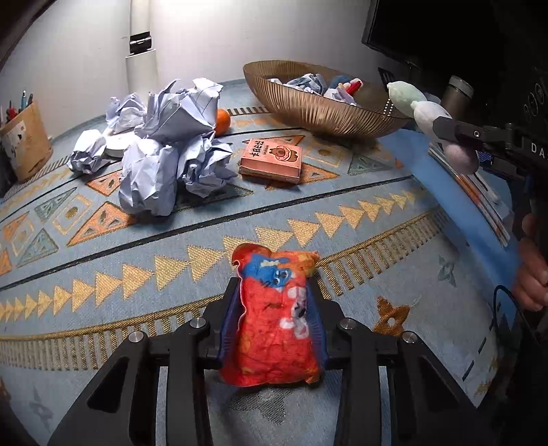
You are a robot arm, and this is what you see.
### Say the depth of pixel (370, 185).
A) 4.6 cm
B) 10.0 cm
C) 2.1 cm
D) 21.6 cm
D) 21.6 cm

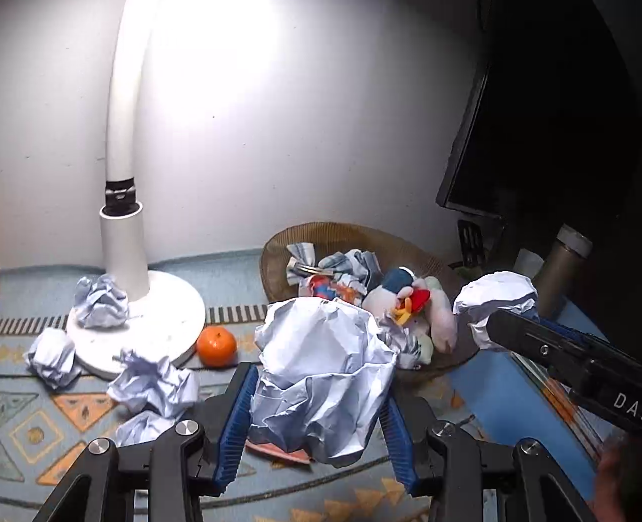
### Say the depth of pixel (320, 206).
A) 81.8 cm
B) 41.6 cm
B) 41.6 cm

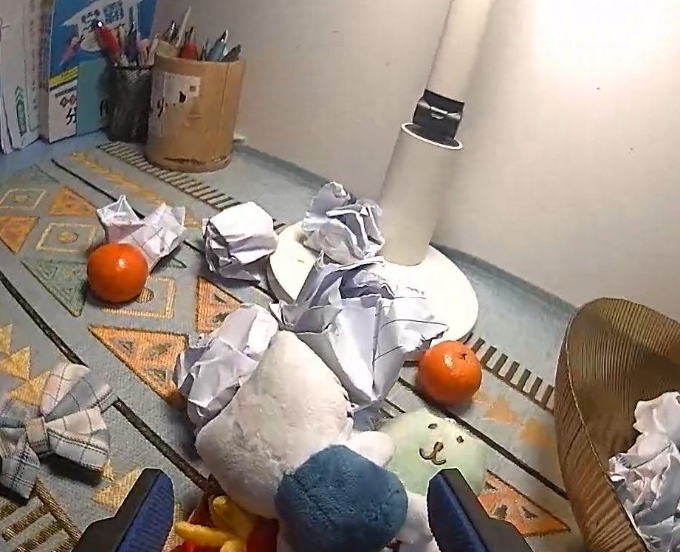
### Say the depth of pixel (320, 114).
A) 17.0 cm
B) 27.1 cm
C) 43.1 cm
C) 43.1 cm

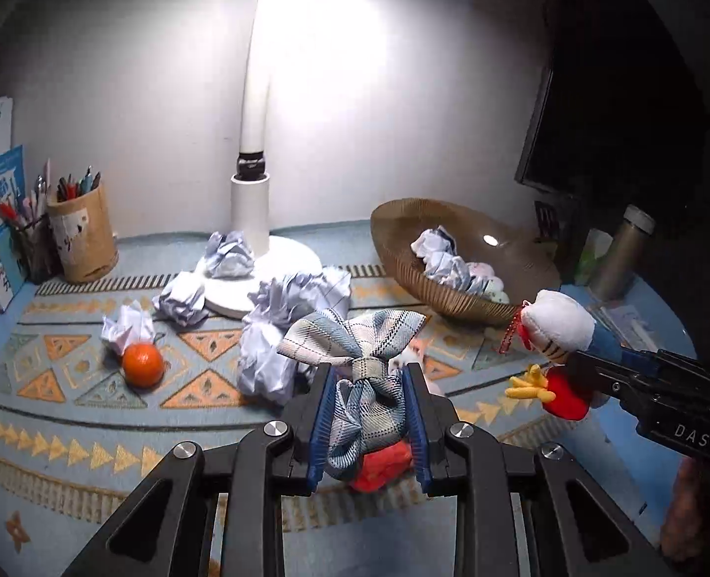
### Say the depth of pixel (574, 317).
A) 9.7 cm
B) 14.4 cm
B) 14.4 cm

